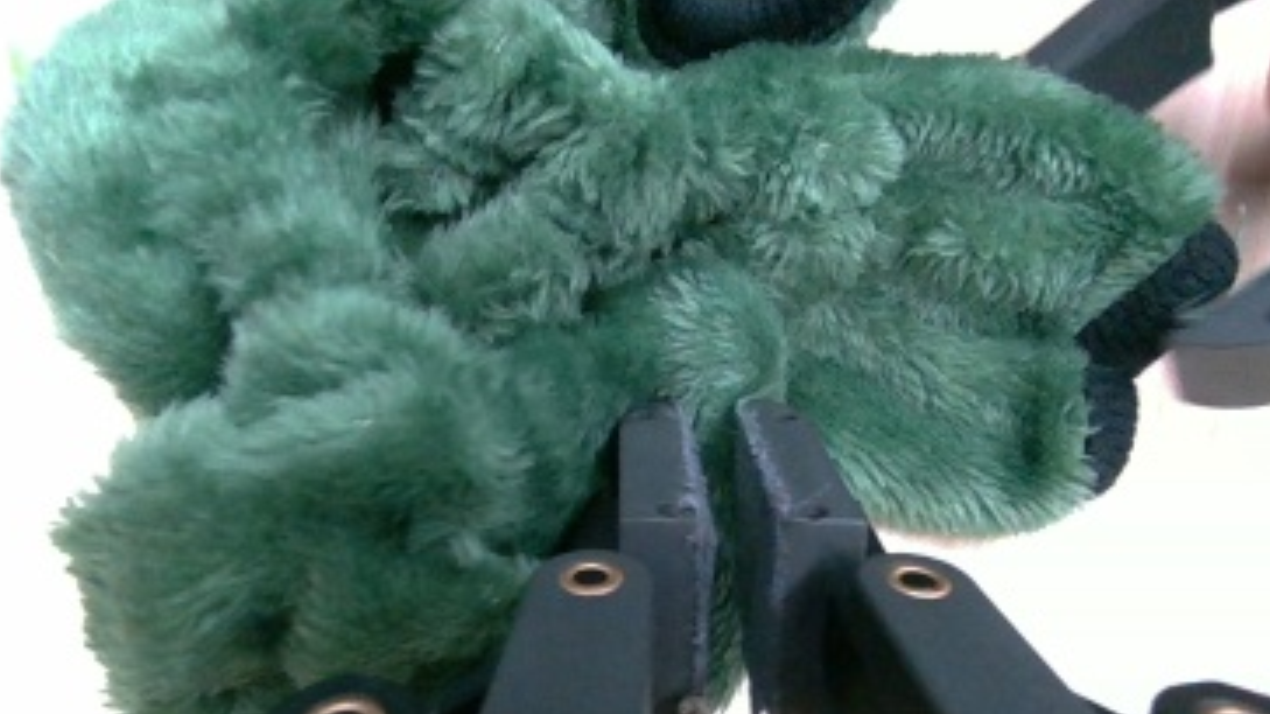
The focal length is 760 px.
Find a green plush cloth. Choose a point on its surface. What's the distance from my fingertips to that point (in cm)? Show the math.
Where the fingertips would meet: pixel (705, 463), depth ~ 11.4 cm
Green plush cloth: pixel (344, 330), depth ~ 8.8 cm
Ahead = object depth - fingertip depth = 8.8 - 11.4 = -2.6 cm
Right of the fingertips ~ -4.4 cm
Down from the fingertips ~ -1.7 cm
Straight-line distance = sqrt(ahead**2 + right**2 + down**2) = sqrt((-2.6)**2 + (-4.4)**2 + (-1.7)**2) = 5.4 cm
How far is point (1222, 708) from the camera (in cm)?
5.5
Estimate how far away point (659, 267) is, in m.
0.106
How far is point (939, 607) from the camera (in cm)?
6.3
